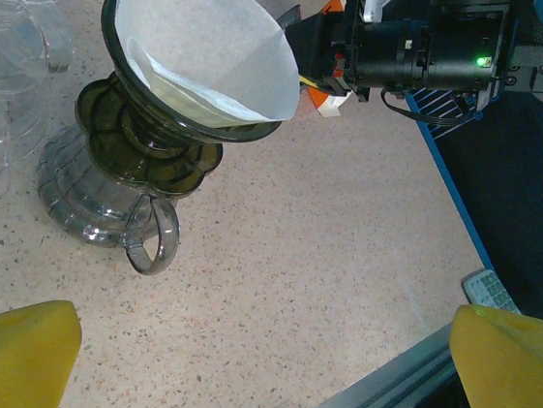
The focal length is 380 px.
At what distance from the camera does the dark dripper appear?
9.4 in
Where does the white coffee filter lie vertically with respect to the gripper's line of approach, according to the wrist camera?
1.9 in up
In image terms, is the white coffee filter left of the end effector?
yes
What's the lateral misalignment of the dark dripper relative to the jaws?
2.7 in to the left
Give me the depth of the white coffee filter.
8.8 in
